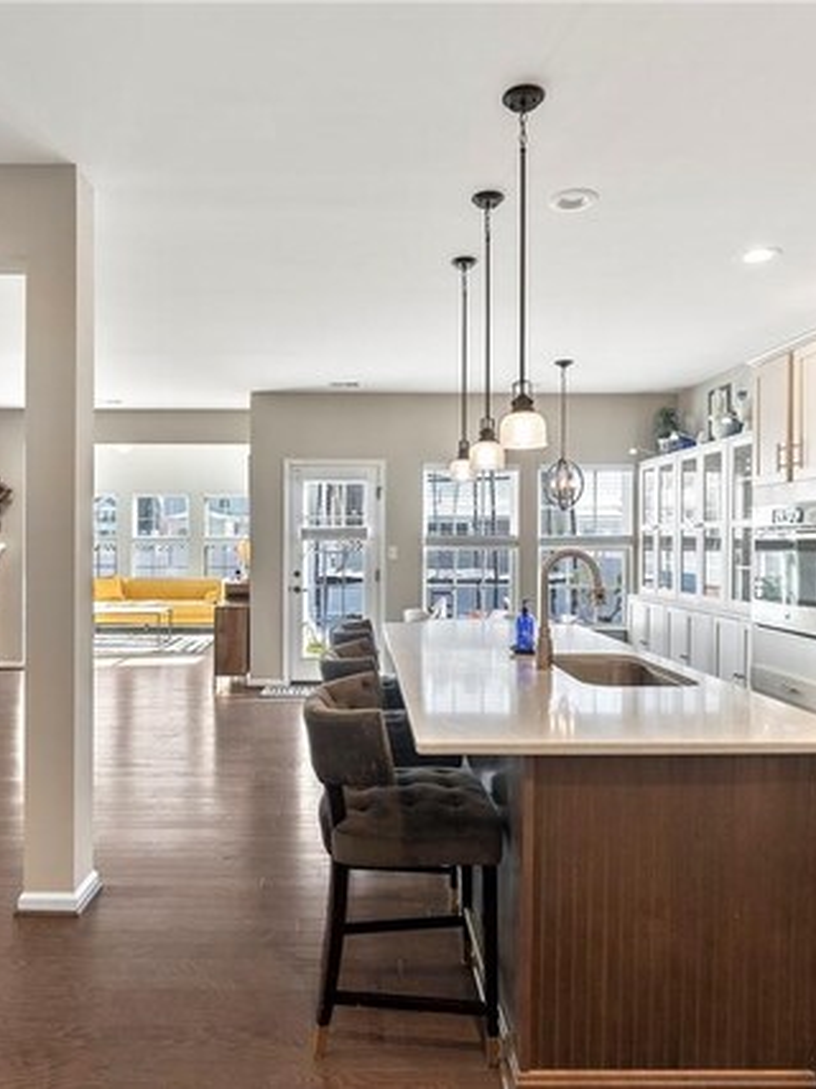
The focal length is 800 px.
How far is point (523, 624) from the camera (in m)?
3.111
